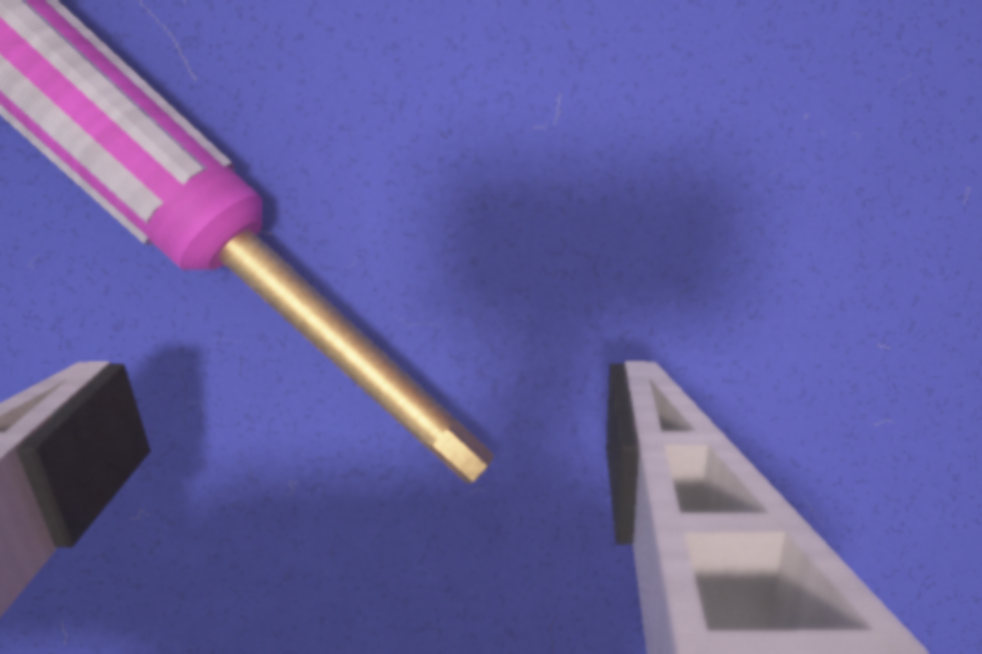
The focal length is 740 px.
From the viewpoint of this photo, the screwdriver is 11.8 centimetres away.
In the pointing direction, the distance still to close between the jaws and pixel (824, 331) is 3.4 centimetres.
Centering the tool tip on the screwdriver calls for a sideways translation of 3.1 centimetres left.
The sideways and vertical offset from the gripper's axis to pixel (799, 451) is 7.8 centimetres right and 2.7 centimetres down.
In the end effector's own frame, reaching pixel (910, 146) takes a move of 10.0 centimetres right, 2.9 centimetres up and 4.9 centimetres forward.
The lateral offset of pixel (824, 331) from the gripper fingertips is 8.3 centimetres right.
